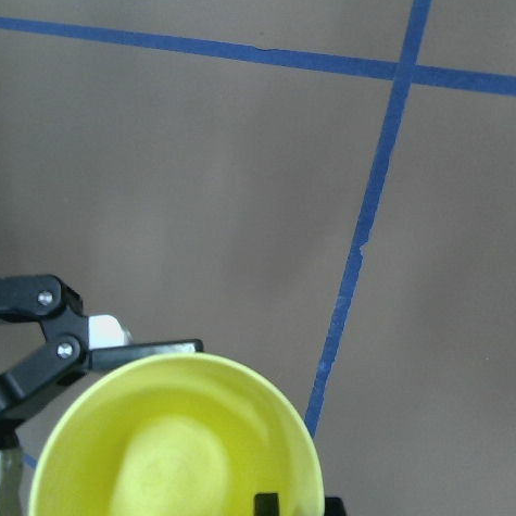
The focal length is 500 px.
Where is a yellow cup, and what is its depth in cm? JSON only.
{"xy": [176, 435], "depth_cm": 17.9}
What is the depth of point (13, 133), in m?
0.453
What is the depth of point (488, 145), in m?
0.266
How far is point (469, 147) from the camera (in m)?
0.271
